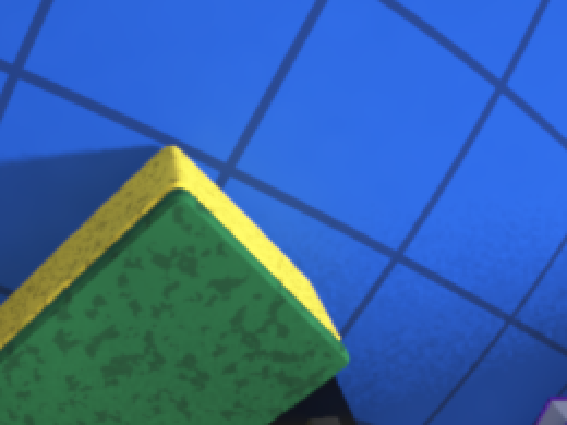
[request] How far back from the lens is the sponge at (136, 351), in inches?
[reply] 4.4 inches
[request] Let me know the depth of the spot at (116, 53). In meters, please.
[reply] 0.123 meters
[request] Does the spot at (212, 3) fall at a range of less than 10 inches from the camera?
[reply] yes
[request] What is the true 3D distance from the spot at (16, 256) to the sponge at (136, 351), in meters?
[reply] 0.049 meters
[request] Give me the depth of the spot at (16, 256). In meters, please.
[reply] 0.135 meters
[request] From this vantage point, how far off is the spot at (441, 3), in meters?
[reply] 0.138 meters
